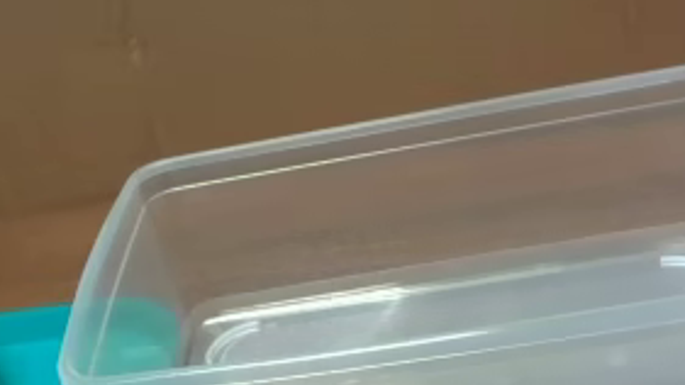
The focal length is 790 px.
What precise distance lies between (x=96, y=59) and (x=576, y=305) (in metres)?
0.385

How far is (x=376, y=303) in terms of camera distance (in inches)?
17.45

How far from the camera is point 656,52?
0.600 meters

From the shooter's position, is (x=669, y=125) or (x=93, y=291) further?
(x=669, y=125)

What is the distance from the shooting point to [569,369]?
261mm

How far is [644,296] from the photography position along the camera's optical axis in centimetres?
41.6

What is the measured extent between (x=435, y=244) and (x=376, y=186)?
0.171ft

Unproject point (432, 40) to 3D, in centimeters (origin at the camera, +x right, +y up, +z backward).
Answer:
(6.4, 11.1, -58.9)

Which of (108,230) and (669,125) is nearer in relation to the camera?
(108,230)

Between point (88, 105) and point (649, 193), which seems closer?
point (649, 193)

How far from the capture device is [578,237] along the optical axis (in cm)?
44.9

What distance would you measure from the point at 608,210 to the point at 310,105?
24.9 cm

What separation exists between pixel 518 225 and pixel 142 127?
313 mm

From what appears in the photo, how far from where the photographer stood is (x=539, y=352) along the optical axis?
25.2cm

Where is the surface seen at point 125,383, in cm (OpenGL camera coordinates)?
(-7.0, -6.1, -24.7)

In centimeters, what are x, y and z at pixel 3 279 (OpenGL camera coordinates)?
(-24.5, -6.3, -54.6)

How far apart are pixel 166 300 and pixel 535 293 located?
19.3 cm

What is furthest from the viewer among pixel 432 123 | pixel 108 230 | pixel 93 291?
pixel 432 123

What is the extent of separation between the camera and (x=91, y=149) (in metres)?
0.623

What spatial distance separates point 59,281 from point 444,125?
0.955ft

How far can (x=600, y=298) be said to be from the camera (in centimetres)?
42.0

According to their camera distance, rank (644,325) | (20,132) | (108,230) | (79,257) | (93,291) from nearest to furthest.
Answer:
(644,325) < (93,291) < (108,230) < (79,257) < (20,132)

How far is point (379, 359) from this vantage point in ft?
0.807
